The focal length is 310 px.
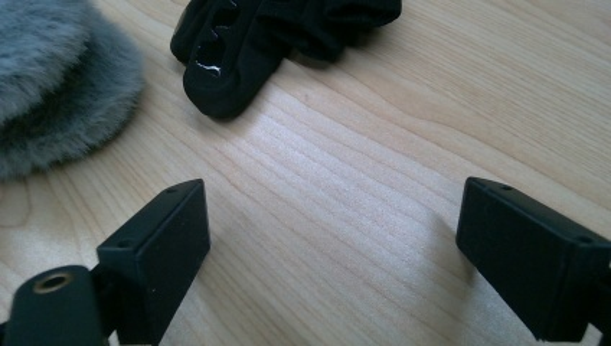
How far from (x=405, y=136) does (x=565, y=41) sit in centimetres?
10.0

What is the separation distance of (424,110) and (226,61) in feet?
0.269

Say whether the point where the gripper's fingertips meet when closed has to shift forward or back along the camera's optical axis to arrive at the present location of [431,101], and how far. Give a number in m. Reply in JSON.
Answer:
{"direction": "forward", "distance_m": 0.018}

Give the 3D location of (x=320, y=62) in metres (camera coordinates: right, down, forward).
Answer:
(0.007, -0.050, 0.141)

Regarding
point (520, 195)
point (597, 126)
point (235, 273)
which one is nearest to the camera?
point (520, 195)

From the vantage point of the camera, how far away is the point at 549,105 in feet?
0.424

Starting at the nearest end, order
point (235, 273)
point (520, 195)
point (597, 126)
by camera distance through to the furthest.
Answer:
point (520, 195)
point (235, 273)
point (597, 126)

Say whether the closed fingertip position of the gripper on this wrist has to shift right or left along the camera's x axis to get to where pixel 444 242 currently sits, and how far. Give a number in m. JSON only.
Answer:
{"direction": "right", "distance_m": 0.037}

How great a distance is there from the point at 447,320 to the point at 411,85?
3.62 inches

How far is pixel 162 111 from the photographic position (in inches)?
5.05

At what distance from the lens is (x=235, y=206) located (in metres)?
0.109

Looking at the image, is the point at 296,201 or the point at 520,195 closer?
the point at 520,195

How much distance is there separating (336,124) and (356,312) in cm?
6.9

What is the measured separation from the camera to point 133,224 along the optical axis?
6.4 centimetres

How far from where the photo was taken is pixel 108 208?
0.355ft

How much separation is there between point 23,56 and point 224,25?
6.9 cm

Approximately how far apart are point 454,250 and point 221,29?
12.2 centimetres

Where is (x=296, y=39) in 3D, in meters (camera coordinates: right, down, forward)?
(-0.004, -0.055, 0.129)

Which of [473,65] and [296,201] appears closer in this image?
[296,201]

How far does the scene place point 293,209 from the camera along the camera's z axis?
0.108 m

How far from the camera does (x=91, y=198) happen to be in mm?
110

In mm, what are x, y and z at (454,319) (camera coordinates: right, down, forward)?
(44, 44, 92)

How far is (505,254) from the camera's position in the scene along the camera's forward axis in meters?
0.072

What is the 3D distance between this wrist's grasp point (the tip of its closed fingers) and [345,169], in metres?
0.010

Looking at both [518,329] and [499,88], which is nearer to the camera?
[518,329]

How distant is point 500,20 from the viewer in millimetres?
155

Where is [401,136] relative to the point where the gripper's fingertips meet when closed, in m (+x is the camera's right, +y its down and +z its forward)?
(0.029, -0.021, 0.010)
